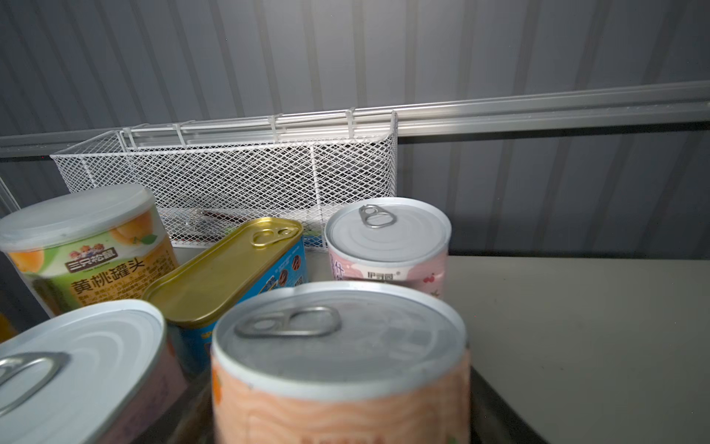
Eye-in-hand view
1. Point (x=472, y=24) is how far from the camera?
9.9 in
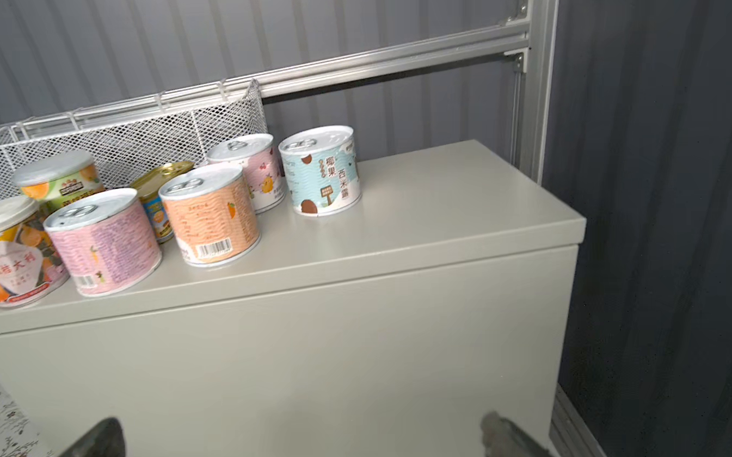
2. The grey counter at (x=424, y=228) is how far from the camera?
12.3 in
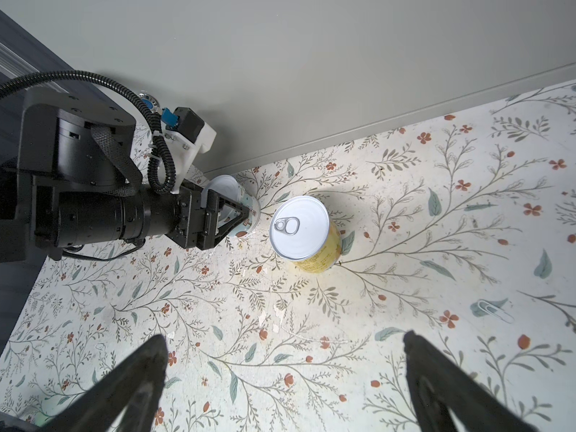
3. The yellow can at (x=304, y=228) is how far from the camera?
11.0 in
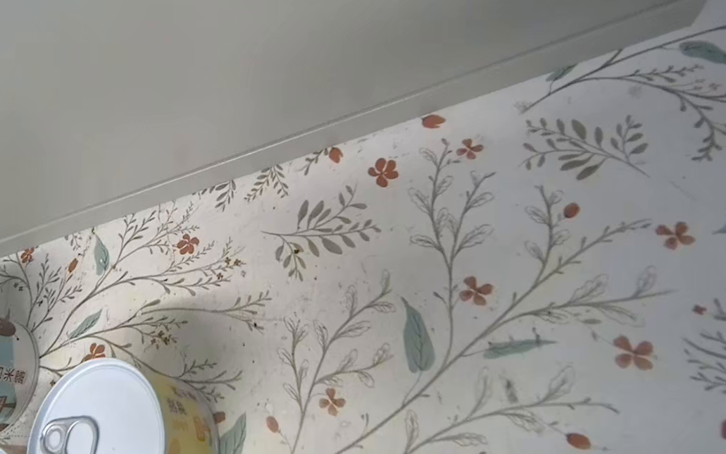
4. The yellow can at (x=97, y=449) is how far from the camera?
7.5 in
